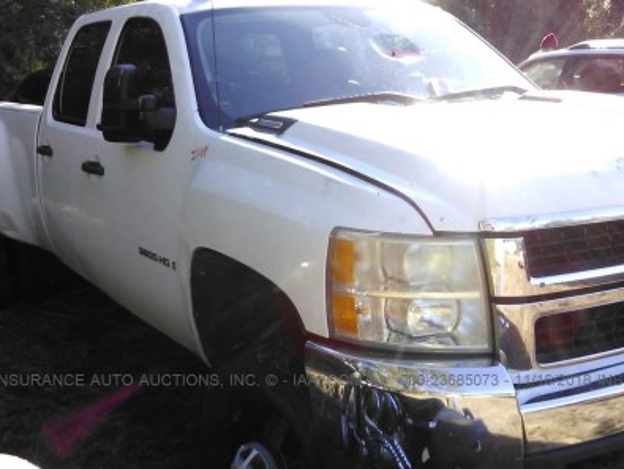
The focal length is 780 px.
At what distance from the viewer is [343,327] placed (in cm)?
226

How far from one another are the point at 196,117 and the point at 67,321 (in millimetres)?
2730

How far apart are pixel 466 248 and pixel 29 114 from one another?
3.46m

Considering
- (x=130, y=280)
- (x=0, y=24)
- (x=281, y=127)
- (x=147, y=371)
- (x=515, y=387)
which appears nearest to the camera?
(x=515, y=387)

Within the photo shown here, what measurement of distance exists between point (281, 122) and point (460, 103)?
0.79 metres

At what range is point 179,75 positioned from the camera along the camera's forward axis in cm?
326

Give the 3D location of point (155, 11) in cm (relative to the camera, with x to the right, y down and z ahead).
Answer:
(-71, -102, 362)

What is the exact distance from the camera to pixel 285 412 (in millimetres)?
2398

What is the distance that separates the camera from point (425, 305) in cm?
217

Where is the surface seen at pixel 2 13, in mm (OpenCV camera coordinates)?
(-4454, -3208, 11665)

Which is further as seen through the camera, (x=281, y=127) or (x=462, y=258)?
(x=281, y=127)

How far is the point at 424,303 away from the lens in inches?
85.3

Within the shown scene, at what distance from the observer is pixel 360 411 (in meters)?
2.16

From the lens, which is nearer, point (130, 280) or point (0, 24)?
point (130, 280)

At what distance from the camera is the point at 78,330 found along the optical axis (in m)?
5.16

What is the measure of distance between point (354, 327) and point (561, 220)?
25.8 inches

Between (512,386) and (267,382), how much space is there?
0.77m

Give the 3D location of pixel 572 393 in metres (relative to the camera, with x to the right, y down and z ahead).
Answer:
(0.72, 0.44, 2.14)

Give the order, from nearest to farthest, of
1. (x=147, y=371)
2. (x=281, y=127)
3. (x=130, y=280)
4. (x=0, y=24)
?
1. (x=281, y=127)
2. (x=130, y=280)
3. (x=147, y=371)
4. (x=0, y=24)

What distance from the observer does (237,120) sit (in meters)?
3.08

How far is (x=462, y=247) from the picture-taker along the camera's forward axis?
6.97 ft

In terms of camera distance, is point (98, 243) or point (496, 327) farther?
point (98, 243)

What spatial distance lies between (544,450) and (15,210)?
12.5 ft
